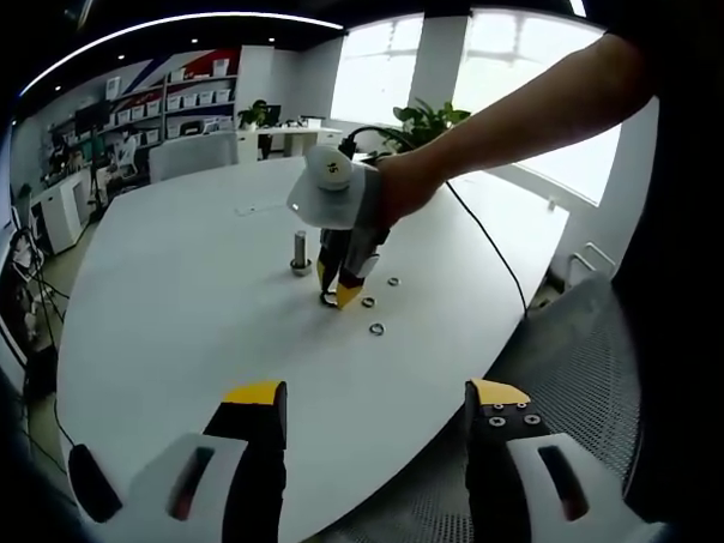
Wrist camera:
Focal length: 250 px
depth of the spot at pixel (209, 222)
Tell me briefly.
The camera is separated from the spot at pixel (209, 222) by 50.3 cm.
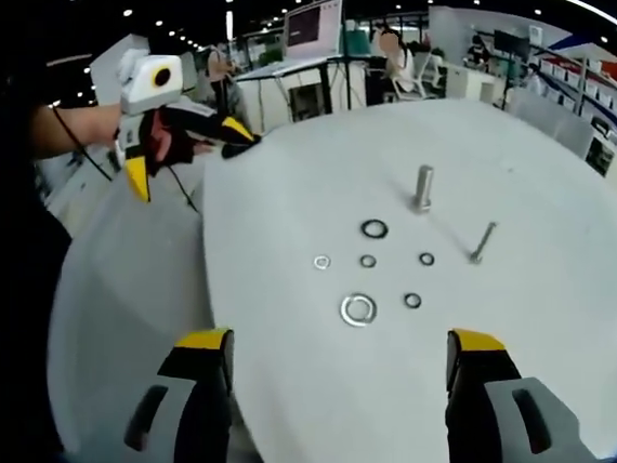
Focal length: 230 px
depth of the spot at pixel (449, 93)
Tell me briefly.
The camera is separated from the spot at pixel (449, 93) by 250.5 cm.
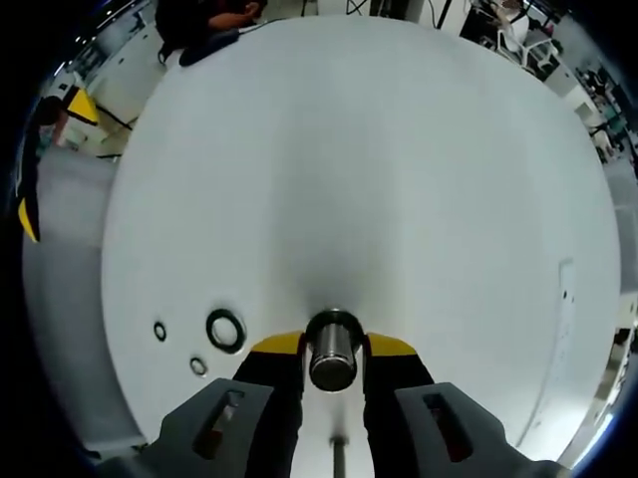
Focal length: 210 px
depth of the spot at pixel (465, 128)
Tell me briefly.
The camera is separated from the spot at pixel (465, 128) by 15.6 cm.
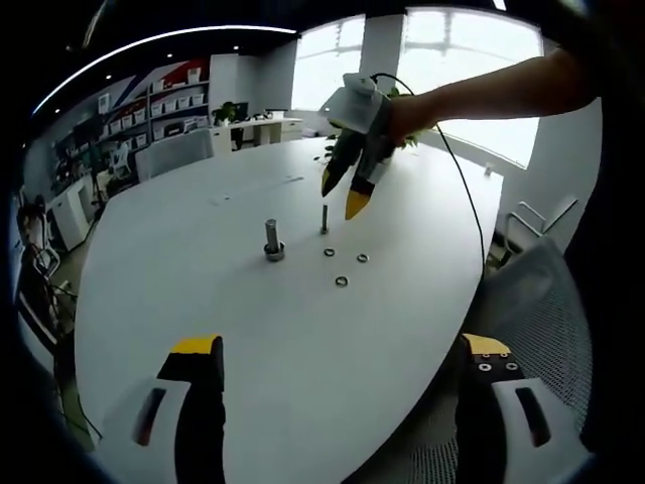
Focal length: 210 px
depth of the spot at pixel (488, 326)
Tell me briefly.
The camera is separated from the spot at pixel (488, 326) by 23.7 cm.
